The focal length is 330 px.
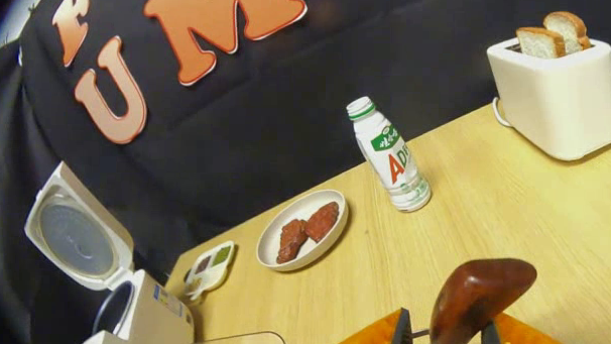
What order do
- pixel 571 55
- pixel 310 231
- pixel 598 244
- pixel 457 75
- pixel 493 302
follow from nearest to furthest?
pixel 493 302 → pixel 598 244 → pixel 571 55 → pixel 310 231 → pixel 457 75

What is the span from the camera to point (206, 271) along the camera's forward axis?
0.732 m

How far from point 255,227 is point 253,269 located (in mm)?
191

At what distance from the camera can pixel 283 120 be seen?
794 millimetres

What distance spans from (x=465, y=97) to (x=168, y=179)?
0.894 metres

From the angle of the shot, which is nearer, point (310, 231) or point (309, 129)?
point (310, 231)

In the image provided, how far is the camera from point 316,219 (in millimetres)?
611

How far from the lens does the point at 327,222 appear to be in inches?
22.87

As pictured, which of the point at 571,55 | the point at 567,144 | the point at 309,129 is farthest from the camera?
the point at 309,129

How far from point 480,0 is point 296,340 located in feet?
2.678

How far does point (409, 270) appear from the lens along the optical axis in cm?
37.2

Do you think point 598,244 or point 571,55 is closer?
point 598,244

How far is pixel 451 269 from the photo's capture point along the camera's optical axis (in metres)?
0.328

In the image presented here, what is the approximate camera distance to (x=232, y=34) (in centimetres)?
69.3

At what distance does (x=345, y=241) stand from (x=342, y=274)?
8.0cm

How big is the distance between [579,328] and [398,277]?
0.757 ft

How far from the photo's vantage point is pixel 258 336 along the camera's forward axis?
0.441 metres

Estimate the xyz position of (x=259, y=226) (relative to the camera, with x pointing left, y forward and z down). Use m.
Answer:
(0.122, 0.798, 0.149)

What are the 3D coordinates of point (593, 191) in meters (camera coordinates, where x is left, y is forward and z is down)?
(-0.330, 0.265, 0.028)

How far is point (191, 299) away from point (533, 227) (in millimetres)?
709

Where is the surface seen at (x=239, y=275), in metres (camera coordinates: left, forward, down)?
(0.156, 0.644, 0.237)

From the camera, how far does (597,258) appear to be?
202 mm
